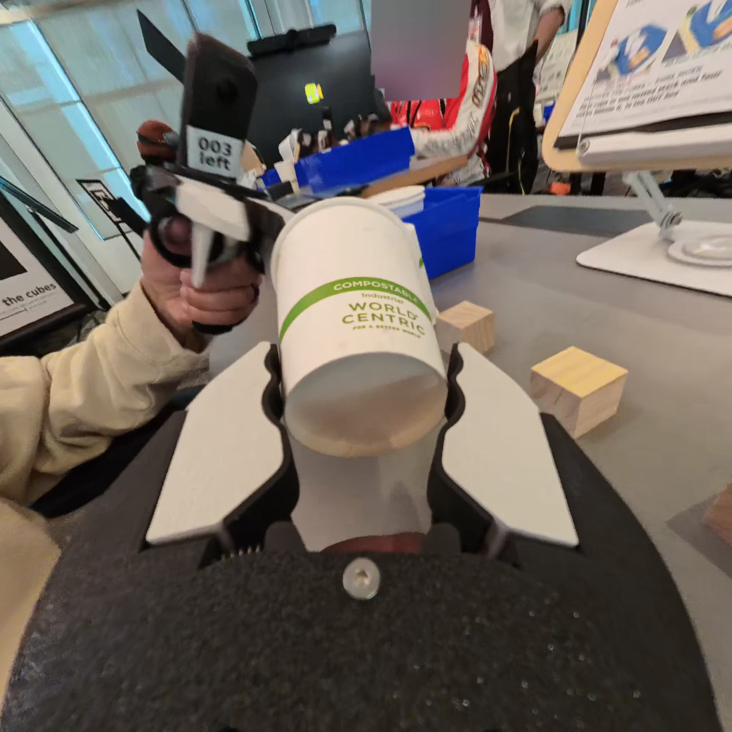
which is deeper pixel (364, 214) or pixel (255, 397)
I think pixel (364, 214).
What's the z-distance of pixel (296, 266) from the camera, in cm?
It's about 13.6 cm away.
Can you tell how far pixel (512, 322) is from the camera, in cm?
Depth: 33.1 cm.
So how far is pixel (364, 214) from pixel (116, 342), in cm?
approx 29.0 cm
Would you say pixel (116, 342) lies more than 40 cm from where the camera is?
Nope
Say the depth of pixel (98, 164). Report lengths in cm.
Roughly 378.6 cm from the viewpoint.
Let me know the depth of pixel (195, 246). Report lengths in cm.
I'd estimate 18.1 cm.
